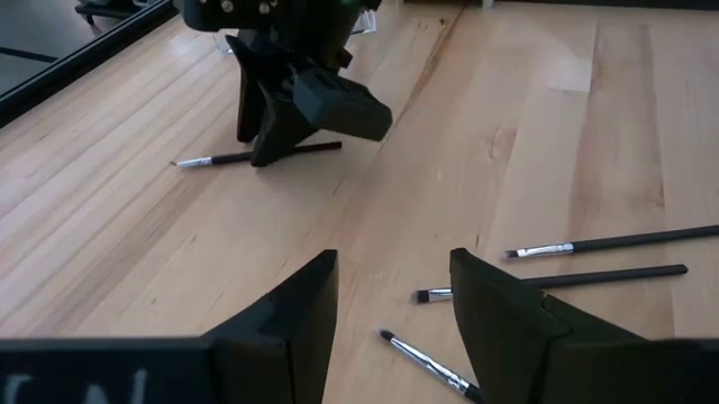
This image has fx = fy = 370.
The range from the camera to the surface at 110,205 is 27.7 cm.
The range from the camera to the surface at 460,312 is 9.6 cm.
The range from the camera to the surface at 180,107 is 35.5 cm.
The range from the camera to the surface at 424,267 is 21.2 cm.
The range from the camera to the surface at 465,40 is 37.1 cm.
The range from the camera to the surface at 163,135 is 32.9 cm.
